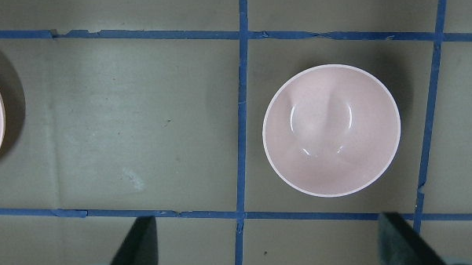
[request] What's the along-axis gap between the gripper tips and the bowl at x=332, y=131?
[reply] ~29.8 cm.
[request] Is the gripper lined up with the bowl to within 4.6 cm? (yes/no)
[reply] No.
